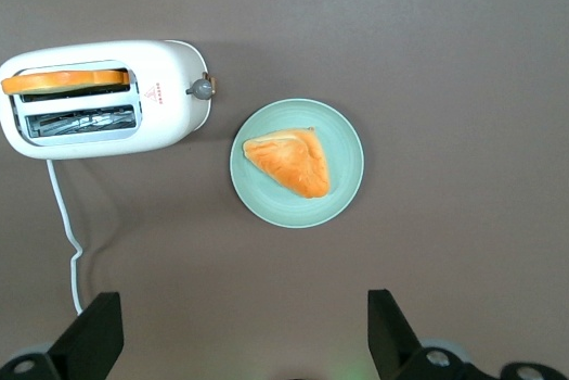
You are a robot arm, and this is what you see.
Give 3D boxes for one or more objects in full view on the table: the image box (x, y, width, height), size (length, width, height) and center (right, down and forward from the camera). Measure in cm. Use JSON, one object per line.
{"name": "green plate", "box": [230, 99, 134, 129], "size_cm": [19.6, 19.1, 1.9], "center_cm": [1.8, -3.9, 63.8]}

